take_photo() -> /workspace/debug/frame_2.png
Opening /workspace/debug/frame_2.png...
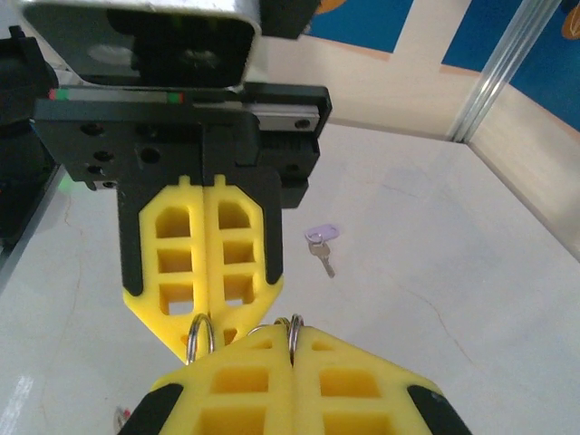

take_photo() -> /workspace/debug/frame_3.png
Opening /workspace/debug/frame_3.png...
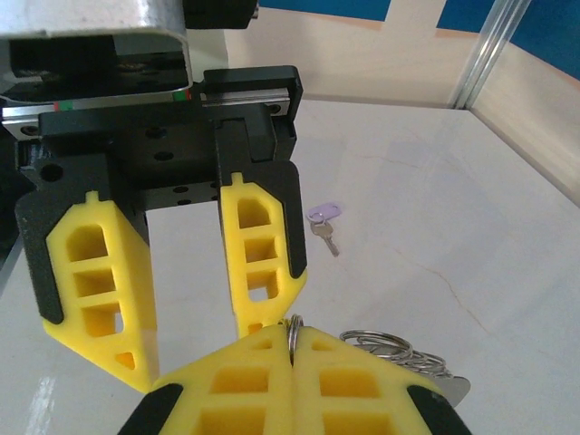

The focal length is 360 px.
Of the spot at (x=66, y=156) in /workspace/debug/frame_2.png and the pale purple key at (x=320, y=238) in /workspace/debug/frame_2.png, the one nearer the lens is the spot at (x=66, y=156) in /workspace/debug/frame_2.png.
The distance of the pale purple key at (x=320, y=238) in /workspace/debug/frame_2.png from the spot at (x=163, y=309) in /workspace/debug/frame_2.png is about 32.6 centimetres.
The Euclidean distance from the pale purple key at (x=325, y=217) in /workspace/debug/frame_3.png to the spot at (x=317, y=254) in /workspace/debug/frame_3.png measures 5.7 centimetres.
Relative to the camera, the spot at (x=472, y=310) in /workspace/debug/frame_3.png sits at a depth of 35.1 centimetres.
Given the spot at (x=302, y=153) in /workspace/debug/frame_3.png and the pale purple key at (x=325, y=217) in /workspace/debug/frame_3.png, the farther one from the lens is the spot at (x=302, y=153) in /workspace/debug/frame_3.png.
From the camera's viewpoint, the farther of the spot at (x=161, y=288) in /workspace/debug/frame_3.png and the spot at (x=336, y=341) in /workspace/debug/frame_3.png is the spot at (x=161, y=288) in /workspace/debug/frame_3.png.
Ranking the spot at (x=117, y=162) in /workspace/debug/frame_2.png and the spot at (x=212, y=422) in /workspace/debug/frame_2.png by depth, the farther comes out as the spot at (x=117, y=162) in /workspace/debug/frame_2.png.
